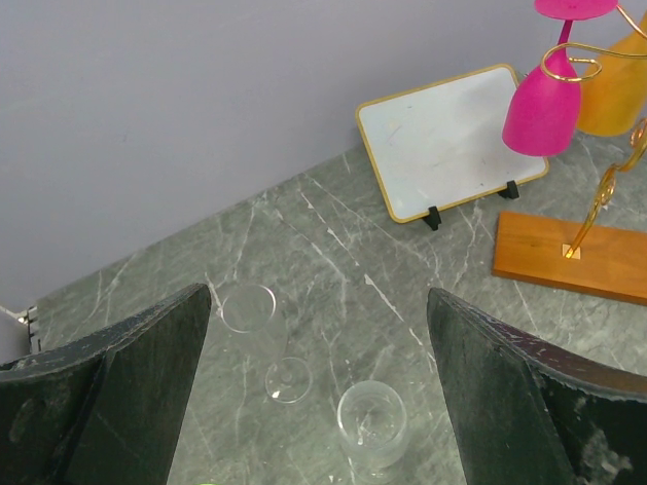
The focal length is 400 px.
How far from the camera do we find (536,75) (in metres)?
0.466

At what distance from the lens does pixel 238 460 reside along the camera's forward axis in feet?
1.623

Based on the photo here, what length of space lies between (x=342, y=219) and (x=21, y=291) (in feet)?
1.825

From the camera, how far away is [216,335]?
60.5 centimetres

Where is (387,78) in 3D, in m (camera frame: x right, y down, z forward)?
(0.119, -0.306, 0.750)

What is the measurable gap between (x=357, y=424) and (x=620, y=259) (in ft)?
1.578

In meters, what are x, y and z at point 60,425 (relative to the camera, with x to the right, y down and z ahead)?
(-0.045, 0.031, 0.067)

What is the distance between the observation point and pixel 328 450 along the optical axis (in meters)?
0.490

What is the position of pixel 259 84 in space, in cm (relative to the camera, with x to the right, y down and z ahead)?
(-10.1, -24.9, 63.5)

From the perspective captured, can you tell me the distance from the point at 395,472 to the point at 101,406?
0.473 m

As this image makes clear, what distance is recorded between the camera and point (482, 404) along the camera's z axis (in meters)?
0.097

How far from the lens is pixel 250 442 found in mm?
507

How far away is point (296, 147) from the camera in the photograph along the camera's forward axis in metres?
0.756

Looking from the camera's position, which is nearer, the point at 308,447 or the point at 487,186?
the point at 308,447

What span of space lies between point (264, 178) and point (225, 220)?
0.357 ft

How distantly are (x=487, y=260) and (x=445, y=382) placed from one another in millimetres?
548

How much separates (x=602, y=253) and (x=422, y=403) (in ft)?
1.151

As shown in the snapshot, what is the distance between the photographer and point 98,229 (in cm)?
66.1

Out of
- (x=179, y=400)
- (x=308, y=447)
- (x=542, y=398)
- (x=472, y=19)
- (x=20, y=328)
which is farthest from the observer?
(x=472, y=19)

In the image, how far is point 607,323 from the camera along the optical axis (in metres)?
0.545

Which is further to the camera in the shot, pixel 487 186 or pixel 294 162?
pixel 294 162

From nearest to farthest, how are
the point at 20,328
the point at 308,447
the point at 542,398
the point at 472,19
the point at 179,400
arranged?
the point at 542,398 < the point at 179,400 < the point at 308,447 < the point at 20,328 < the point at 472,19
